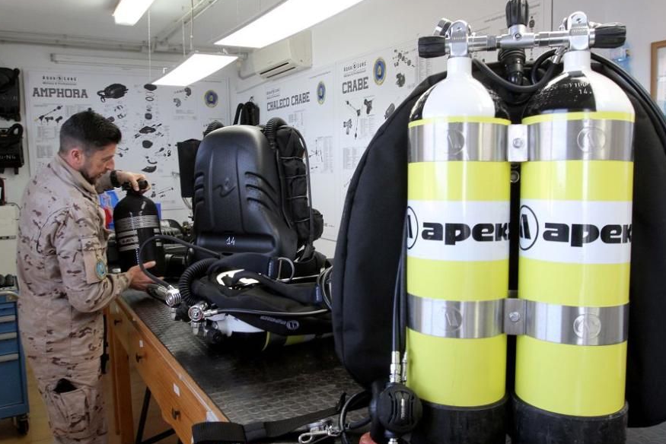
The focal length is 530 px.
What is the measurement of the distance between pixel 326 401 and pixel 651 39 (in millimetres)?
2931

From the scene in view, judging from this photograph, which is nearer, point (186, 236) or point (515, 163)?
point (515, 163)

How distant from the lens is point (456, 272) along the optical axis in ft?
2.37

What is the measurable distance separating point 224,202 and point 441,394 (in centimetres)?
139

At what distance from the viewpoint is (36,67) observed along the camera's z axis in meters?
6.15

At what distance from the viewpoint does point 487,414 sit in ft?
2.45

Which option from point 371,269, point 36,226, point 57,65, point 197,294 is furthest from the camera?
point 57,65

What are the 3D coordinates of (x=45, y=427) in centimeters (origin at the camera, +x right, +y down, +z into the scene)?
(-172, 123, 315)

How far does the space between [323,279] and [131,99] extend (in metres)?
6.20

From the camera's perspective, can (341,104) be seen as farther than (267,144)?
Yes

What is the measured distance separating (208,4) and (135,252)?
11.4ft

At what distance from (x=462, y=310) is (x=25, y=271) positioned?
1.88m

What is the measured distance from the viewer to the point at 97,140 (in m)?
2.06

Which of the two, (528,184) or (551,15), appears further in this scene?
(551,15)

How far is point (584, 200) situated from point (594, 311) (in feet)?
0.48

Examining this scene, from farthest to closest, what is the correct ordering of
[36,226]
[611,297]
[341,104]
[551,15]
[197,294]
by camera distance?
1. [341,104]
2. [551,15]
3. [36,226]
4. [197,294]
5. [611,297]

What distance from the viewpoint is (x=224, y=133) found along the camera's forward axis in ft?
6.58

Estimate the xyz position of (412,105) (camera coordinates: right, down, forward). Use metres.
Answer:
(0.12, -0.18, 0.82)

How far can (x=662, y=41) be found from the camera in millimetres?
2912

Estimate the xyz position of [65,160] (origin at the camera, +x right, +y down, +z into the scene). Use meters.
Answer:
(-1.04, -0.24, 2.05)

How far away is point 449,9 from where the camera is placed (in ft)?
12.6

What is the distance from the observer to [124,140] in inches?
259

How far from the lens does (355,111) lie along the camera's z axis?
4900mm
